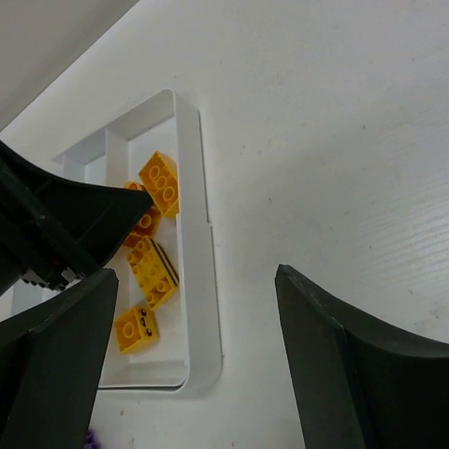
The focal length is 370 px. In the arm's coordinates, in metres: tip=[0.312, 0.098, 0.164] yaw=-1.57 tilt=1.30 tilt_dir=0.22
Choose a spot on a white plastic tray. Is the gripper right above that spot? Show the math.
White plastic tray: pixel (130, 133)
Going straight down, the gripper lands at: (326, 309)
Offset right in the image ≈ -0.187 m
Offset up in the image ≈ 0.205 m
Image right, in the arm's axes = (cos(yaw), sin(yaw)) = (cos(-1.57), sin(-1.57)) = (0.001, -1.000)
Image up, in the arm's axes = (-sin(yaw), cos(yaw)) = (1.000, 0.001)
Move = offset right × image right + offset up × image up = -0.187 × (0.001, -1.000) + 0.205 × (1.000, 0.001) = (0.205, 0.187) m
Goal = tip + move = (0.312, 0.098) + (0.205, 0.187) = (0.517, 0.285) m
Length of the move = √(0.205² + 0.187²) = 0.277 m
Lined up (within 0.02 m)? 0.277 ≥ 0.02, so no
